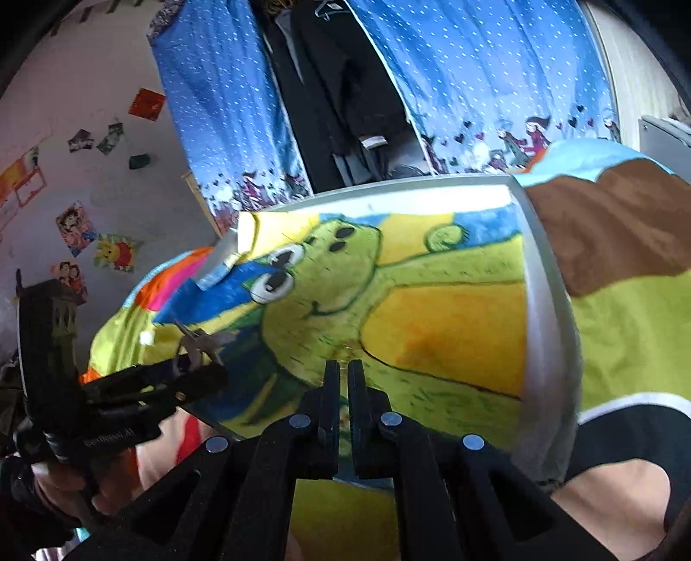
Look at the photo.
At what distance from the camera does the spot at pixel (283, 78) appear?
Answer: ~63.0 cm
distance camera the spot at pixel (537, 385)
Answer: ~11.1 cm
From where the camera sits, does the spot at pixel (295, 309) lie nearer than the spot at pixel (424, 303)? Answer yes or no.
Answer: No
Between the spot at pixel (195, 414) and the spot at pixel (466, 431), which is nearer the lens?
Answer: The spot at pixel (466, 431)
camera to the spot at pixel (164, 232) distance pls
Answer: ~184.6 cm
